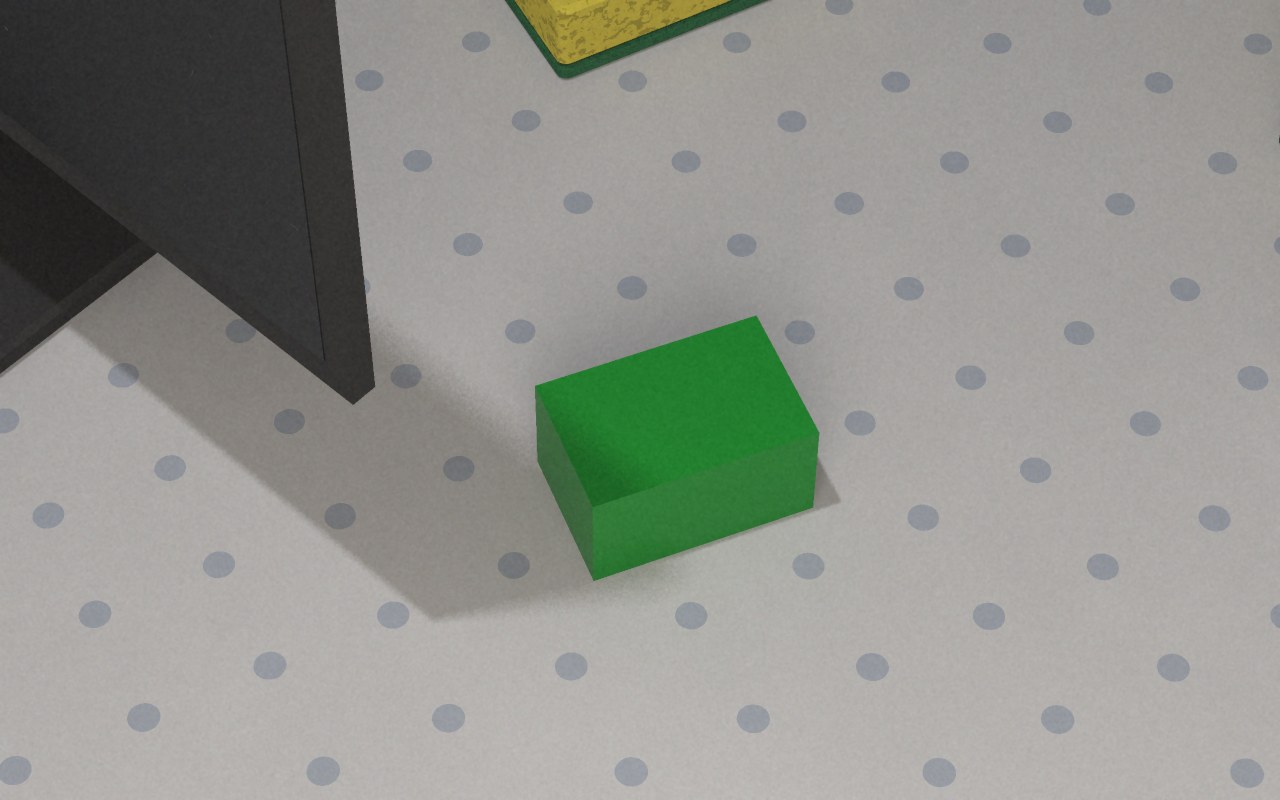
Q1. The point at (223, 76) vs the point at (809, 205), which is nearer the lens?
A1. point at (223, 76)

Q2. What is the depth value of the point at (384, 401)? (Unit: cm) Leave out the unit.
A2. 96.0

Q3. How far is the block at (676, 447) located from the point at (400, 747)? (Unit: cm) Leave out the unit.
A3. 11.4

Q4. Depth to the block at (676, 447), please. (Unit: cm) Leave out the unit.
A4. 90.4

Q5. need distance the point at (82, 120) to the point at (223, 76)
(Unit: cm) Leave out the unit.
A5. 9.0

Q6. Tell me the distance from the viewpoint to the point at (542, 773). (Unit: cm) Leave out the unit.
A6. 88.5

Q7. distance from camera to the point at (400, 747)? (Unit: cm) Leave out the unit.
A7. 89.0

